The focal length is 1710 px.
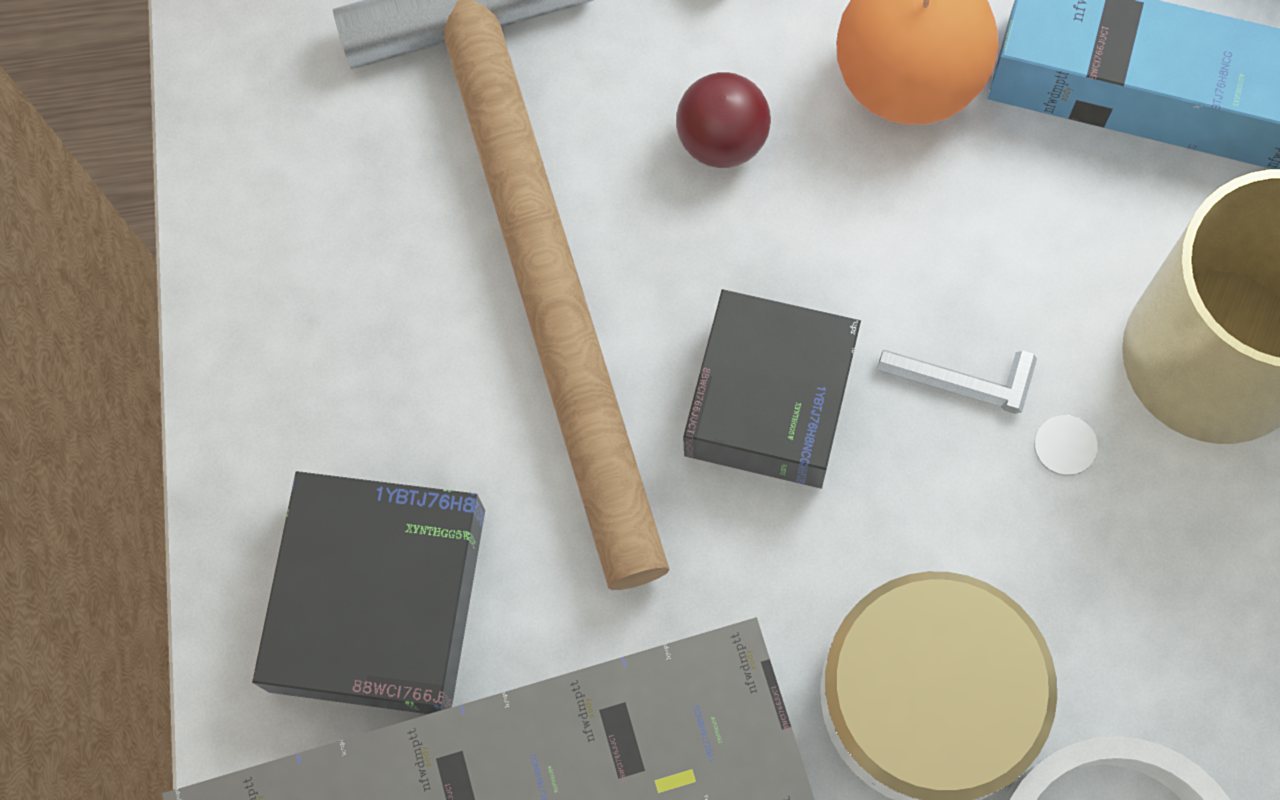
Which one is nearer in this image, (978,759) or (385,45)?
(978,759)

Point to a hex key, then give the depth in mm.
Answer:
[966, 382], 688 mm

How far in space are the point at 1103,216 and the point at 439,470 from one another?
0.30 meters

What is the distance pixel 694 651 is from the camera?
2.082 feet

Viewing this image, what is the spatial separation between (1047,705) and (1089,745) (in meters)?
0.02

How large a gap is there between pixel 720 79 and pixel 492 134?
97 mm

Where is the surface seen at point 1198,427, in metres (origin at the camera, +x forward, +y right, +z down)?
(0.673, 0.220, 0.011)

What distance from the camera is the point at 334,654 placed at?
0.64 metres

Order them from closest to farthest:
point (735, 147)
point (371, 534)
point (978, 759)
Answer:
point (978, 759), point (371, 534), point (735, 147)

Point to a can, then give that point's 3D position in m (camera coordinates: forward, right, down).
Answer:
(938, 688), at (0.624, 0.109, 0.105)

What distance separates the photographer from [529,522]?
0.69 m

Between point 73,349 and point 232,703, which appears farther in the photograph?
point 73,349

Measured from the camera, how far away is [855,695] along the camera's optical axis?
62.5cm

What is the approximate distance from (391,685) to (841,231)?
26.4 centimetres

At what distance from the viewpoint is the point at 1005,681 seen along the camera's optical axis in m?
0.62

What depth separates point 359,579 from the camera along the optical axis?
25.70 inches

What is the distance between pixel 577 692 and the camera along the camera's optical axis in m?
0.63

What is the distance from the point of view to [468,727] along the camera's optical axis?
0.63 m

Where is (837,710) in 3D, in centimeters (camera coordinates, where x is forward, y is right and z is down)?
(62.4, 7.2, 11.3)
